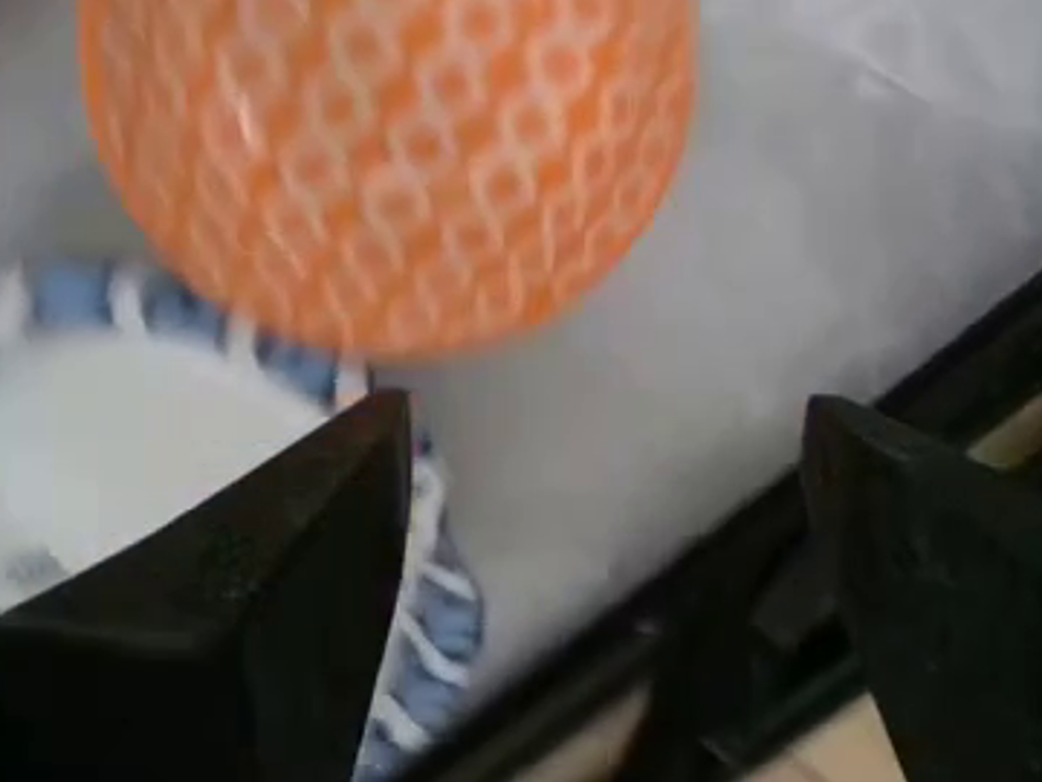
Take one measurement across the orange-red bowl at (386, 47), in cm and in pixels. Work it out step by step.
Actual size ≈ 13.2 cm
Edges: (79, 53), (696, 53)
Size in the image = 696 - 79 = 617 px
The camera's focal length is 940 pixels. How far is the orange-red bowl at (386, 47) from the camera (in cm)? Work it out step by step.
Distance from the camera = focal length × actual size / size in the image = 940 × 13.2 / 617 = 20.1 cm
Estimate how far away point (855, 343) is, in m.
0.311
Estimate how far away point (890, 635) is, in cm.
8.5
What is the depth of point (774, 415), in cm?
31.7
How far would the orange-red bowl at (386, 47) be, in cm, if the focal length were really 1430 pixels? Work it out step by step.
Distance from the camera = focal length × actual size / size in the image = 1430 × 13.2 / 617 = 30.6 cm
